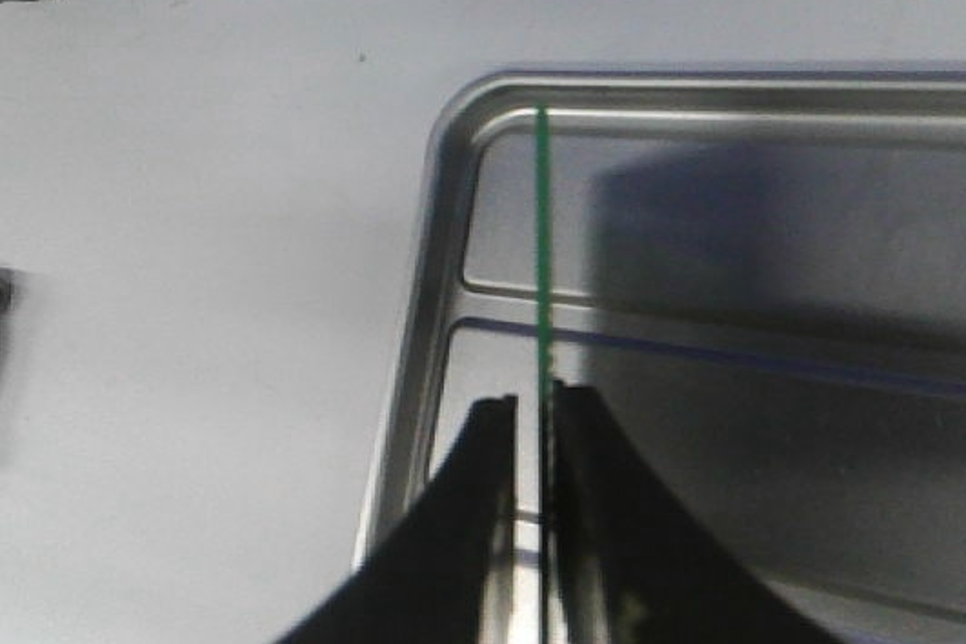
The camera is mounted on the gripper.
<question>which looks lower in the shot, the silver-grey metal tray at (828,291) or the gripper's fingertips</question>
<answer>The gripper's fingertips.</answer>
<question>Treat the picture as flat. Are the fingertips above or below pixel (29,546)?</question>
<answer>Above.</answer>
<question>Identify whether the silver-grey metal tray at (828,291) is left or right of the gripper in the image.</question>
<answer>Right.</answer>
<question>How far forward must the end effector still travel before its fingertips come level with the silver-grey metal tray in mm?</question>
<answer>56 mm.</answer>
